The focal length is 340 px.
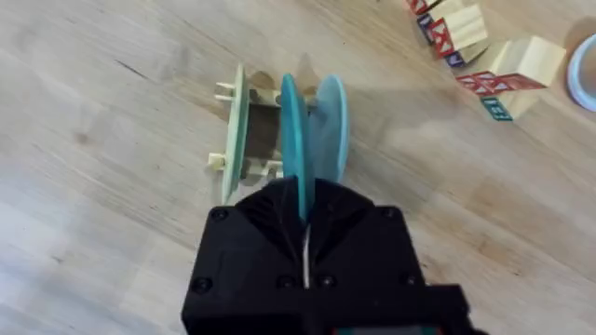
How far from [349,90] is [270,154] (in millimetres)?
102

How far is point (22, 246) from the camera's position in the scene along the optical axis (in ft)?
1.139

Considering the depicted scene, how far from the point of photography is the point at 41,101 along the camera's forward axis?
1.079 ft

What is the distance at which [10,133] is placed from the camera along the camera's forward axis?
13.06 inches

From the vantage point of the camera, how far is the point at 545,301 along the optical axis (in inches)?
15.03

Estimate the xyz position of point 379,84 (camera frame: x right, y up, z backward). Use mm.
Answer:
(77, 78, -341)

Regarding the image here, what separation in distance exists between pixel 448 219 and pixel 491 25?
0.660 ft

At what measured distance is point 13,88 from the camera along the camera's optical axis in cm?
32.6

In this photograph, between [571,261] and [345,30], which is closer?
[345,30]

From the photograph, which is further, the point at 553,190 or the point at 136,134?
the point at 553,190

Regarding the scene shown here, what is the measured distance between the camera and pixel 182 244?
13.94 inches

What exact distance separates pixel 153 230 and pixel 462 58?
1.133 ft

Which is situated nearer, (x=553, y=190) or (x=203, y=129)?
(x=203, y=129)

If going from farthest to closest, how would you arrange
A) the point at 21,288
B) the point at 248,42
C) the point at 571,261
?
the point at 571,261 → the point at 21,288 → the point at 248,42

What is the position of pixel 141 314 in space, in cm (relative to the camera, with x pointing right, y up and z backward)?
(-17.2, -16.2, -36.3)

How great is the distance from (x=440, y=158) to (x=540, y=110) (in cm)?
11.4

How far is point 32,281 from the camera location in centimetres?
35.3

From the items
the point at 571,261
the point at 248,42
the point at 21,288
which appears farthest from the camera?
the point at 571,261

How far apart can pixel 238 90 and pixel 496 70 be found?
0.213 meters

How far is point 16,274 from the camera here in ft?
1.152

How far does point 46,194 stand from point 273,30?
0.916 feet

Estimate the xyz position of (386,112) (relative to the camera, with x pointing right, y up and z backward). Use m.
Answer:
(0.085, 0.051, -0.345)

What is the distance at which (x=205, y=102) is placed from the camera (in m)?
0.336
